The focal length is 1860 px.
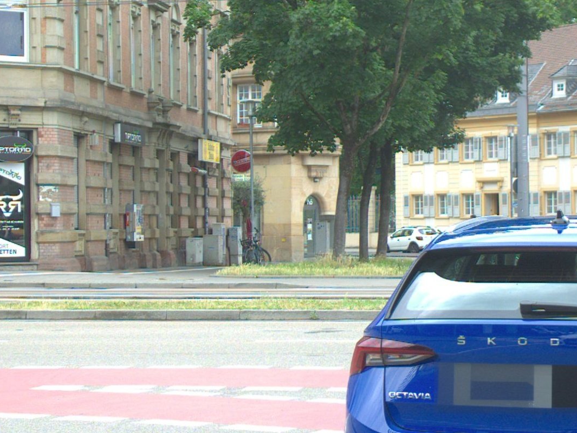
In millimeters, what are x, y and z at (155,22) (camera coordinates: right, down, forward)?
(-3839, -5559, 53497)

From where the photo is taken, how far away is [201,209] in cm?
5906

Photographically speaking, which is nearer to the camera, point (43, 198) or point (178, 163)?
point (43, 198)

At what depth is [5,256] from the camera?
43.2 meters

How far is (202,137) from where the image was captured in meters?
59.7

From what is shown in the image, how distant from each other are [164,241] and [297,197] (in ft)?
74.1

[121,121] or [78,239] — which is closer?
[78,239]

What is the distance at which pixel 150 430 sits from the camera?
12783mm

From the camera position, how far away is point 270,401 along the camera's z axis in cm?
1460

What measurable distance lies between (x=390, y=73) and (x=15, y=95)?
10379 mm

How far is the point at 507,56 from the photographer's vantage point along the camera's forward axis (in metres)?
54.8

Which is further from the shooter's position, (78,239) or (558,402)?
(78,239)

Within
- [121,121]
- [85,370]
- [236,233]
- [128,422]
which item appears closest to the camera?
[128,422]

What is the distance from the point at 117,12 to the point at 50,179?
6452 mm

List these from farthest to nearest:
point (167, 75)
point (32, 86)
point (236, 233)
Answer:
point (236, 233) > point (167, 75) > point (32, 86)

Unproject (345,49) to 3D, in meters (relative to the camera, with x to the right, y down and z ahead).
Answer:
(1.32, -3.85, 43.12)

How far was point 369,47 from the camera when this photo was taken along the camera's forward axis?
1644 inches

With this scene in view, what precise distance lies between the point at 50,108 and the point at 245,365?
26933 millimetres

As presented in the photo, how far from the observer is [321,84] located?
145 feet

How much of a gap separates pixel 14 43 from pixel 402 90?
1032 centimetres

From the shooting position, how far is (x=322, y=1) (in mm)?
41233

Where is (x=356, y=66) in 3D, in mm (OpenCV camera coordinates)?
(1594, -3490, 43628)

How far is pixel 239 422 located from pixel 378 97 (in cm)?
3685
